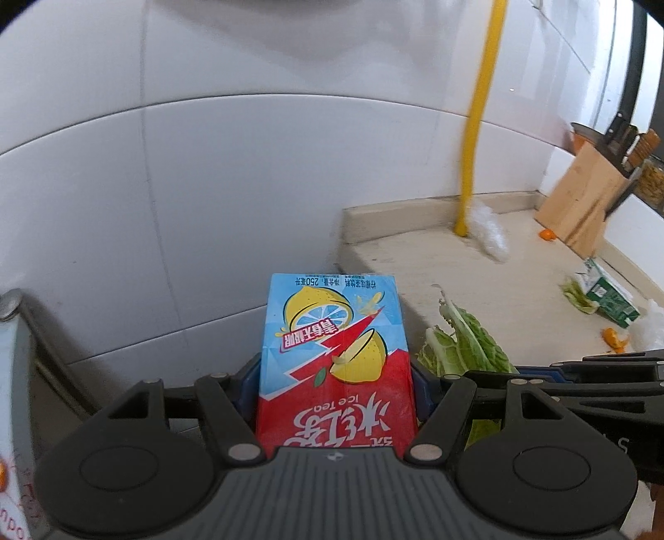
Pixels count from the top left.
> Report the depth value at the white tiled wall located at (208, 187). Report lengths in m. Don't guess: give 'none' if it isn't shown.
Approx. 0.246 metres
> What distance is the leaf located at (469, 341) from the camera at (m)? Don't guess: give 'none' if it isn't shown.
Approx. 0.166 metres
> Do you have the counter in sight? True or false?
True
> the spot at pixel (389, 23) vs the spot at pixel (369, 271), which is further away
The spot at pixel (369, 271)
> Point to a yellow pipe. Don't guess: give 'none' if it isn't shown.
(477, 125)
> quick q: the spot at pixel (199, 278) under 0.2 metres from the cam? True or false?
False
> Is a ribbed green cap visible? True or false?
False
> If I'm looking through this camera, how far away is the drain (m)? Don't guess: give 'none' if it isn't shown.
none
